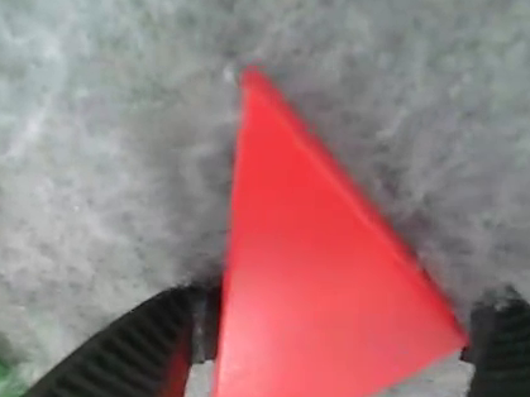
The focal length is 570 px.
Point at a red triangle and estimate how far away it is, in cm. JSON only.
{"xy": [334, 316], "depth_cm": 10.9}
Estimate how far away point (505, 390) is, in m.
0.090
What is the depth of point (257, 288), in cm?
10.6
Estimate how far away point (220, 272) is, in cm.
11.2
